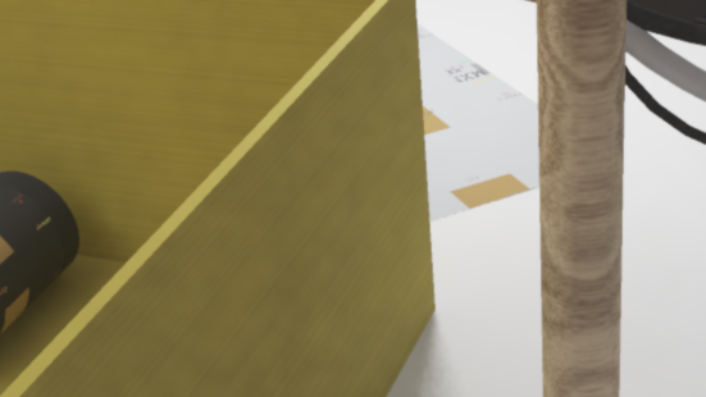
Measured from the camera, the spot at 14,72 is 64 cm away.
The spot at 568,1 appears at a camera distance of 33 cm.
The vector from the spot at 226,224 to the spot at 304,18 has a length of 19 cm.
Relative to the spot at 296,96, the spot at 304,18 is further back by 12 cm.
